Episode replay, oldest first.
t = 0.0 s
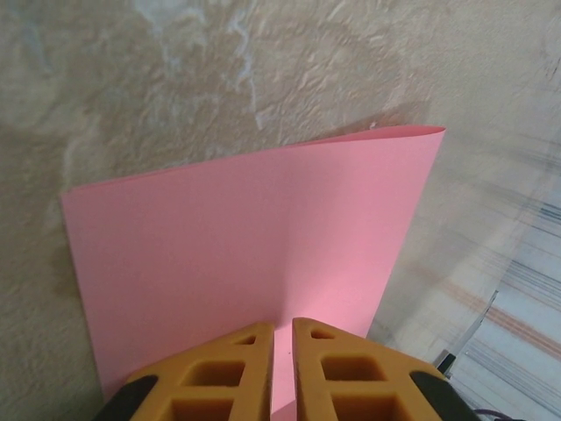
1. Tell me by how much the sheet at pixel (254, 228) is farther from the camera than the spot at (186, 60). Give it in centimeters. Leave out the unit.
2.3
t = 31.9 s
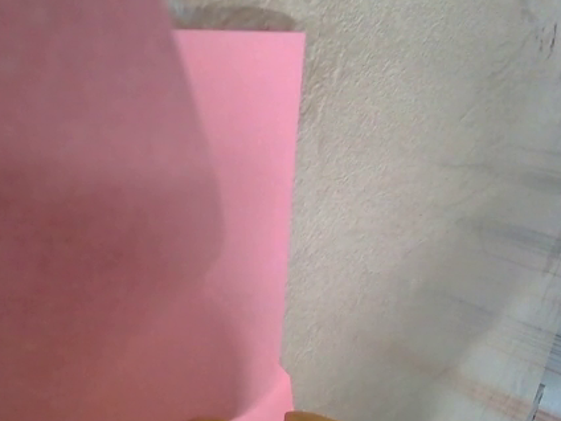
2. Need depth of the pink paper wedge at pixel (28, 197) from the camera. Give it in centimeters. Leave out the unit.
5.4
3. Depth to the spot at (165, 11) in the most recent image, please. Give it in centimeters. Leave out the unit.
6.3
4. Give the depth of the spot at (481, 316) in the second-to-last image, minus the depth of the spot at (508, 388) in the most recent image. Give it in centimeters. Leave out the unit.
22.1
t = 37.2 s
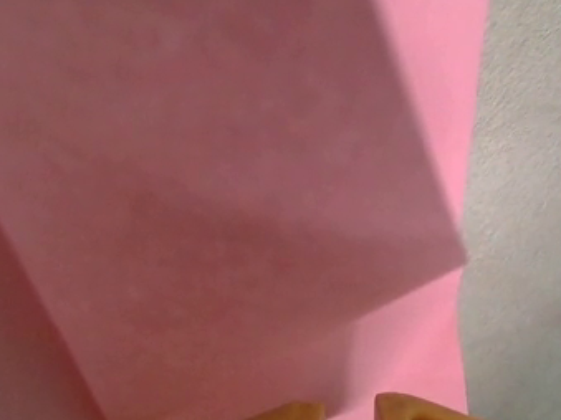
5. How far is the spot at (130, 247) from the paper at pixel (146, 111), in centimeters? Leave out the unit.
1.4
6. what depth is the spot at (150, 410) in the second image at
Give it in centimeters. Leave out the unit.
7.9
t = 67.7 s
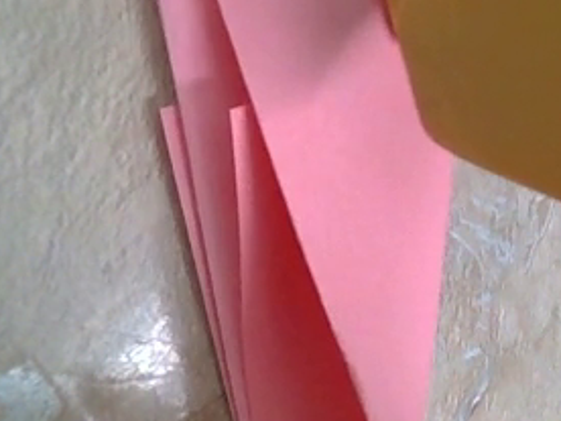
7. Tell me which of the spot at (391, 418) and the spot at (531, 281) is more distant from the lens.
spot at (531, 281)
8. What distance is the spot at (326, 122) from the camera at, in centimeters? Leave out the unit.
8.7
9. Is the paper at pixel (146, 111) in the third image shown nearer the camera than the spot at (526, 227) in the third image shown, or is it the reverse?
paper at pixel (146, 111) in the third image shown
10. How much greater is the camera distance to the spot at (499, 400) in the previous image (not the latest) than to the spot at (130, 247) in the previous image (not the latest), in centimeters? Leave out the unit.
7.9
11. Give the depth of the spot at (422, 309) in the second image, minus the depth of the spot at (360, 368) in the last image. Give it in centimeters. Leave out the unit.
8.2
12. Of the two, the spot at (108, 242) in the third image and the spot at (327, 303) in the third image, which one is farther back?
spot at (327, 303) in the third image
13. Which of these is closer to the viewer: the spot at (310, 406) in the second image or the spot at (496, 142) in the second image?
spot at (310, 406) in the second image
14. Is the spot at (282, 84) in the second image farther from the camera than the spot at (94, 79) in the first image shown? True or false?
true
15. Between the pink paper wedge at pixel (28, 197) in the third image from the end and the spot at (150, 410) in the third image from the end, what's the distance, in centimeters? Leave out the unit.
4.2
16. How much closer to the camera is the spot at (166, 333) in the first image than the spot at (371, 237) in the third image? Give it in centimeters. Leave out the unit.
2.6
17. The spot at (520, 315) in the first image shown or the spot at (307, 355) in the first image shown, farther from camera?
spot at (520, 315) in the first image shown
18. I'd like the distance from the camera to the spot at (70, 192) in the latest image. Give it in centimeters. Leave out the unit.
7.1
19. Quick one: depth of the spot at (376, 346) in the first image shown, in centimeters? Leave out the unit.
7.3
